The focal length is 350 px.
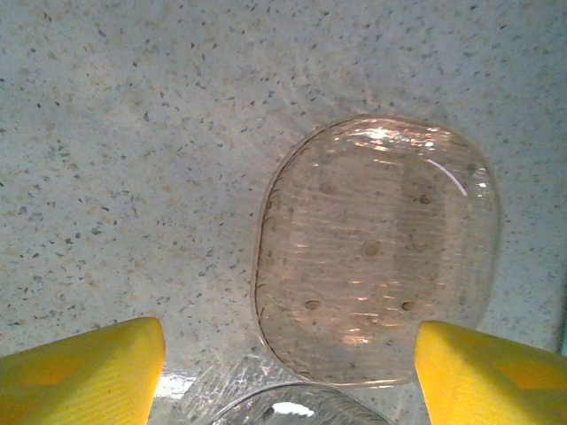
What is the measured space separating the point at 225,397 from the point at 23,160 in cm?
15.3

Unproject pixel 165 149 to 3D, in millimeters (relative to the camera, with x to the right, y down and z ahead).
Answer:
(-55, -29, 161)

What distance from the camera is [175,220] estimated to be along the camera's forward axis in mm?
167

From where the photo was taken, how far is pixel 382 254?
202 mm

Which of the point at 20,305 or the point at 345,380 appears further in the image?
the point at 345,380

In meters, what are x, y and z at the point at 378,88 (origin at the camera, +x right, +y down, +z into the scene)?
(0.051, -0.067, 0.185)

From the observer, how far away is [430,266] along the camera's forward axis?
212 mm

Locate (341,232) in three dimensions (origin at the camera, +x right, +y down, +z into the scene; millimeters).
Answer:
(32, 11, 192)

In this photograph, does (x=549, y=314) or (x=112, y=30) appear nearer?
(x=112, y=30)

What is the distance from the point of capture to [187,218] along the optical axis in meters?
0.169

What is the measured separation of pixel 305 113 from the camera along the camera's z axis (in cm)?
17.6

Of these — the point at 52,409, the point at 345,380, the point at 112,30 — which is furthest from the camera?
the point at 345,380

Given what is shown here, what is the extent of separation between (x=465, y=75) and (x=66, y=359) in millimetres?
226

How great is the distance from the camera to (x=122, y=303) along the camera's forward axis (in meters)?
0.166

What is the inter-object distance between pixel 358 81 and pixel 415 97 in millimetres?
37

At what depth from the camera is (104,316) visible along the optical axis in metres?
0.165

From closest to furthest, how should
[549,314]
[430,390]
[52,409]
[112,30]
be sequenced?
[52,409] < [430,390] < [112,30] < [549,314]

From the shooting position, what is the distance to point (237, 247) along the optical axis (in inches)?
7.00

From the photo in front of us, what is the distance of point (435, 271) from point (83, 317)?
197mm

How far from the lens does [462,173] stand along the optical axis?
0.208 meters

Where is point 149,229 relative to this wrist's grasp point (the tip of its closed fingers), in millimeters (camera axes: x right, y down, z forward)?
(-66, -26, 72)

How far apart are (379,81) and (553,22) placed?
124mm

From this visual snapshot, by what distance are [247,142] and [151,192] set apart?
0.052m

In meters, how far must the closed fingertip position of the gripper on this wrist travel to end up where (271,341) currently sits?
0.105

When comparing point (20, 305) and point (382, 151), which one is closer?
point (20, 305)

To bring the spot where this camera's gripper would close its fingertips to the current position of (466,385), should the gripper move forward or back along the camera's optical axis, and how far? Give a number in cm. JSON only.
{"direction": "back", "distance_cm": 2.5}

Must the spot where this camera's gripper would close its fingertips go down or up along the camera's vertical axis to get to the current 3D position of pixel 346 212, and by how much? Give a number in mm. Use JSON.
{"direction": "up", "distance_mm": 34}
